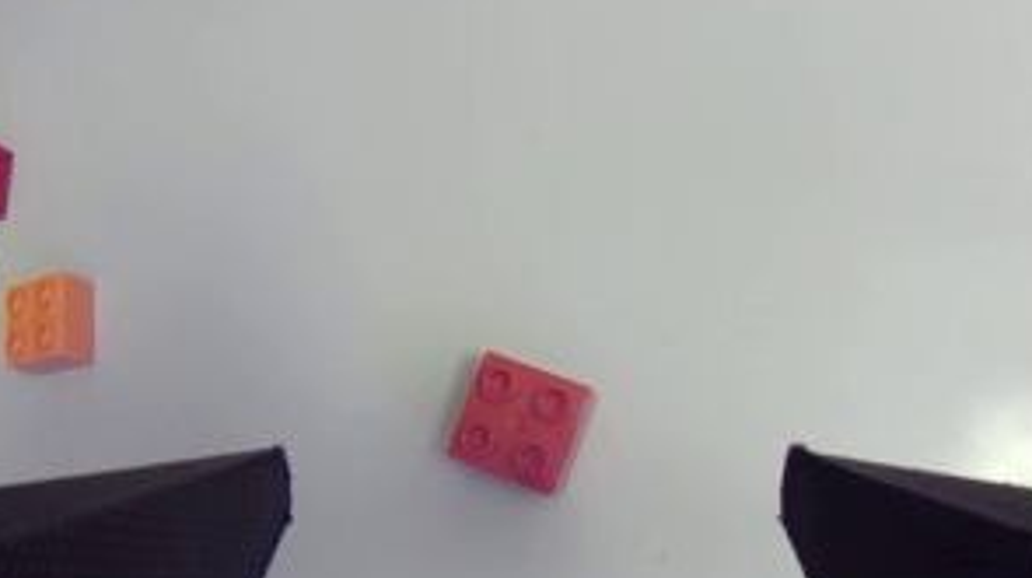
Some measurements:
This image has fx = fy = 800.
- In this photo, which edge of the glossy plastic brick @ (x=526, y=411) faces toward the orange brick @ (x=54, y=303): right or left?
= left
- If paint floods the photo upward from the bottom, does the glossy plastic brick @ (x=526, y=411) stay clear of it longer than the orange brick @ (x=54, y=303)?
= no
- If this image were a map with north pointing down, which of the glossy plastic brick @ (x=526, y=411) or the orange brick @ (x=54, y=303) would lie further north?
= the glossy plastic brick
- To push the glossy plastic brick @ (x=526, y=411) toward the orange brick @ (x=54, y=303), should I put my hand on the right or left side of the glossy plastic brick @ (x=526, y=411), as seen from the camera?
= right
